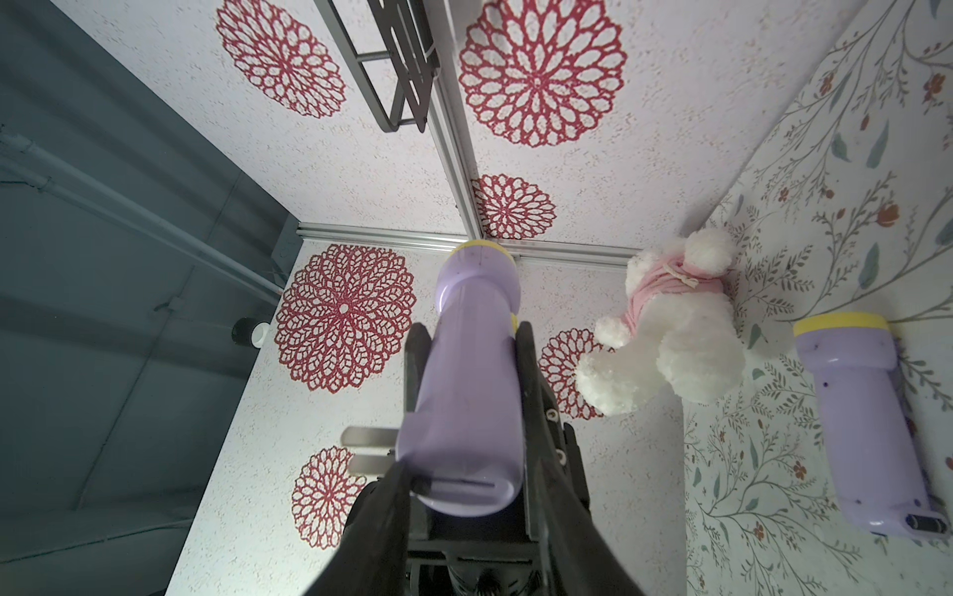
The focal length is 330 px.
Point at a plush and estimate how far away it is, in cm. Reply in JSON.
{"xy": [673, 340], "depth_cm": 34.4}
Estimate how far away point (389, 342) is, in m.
0.779
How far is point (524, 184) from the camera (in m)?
0.606
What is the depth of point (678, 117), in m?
0.435
